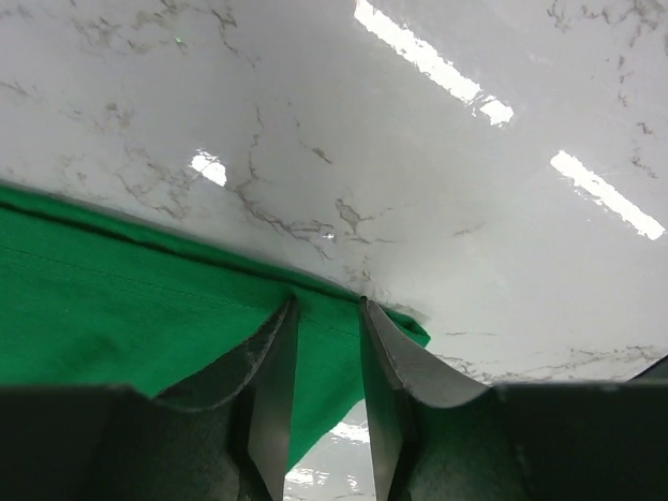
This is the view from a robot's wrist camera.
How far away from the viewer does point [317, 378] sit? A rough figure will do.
17cm
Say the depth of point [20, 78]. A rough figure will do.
10cm
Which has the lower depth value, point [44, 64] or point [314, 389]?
point [44, 64]
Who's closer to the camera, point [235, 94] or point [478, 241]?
point [235, 94]
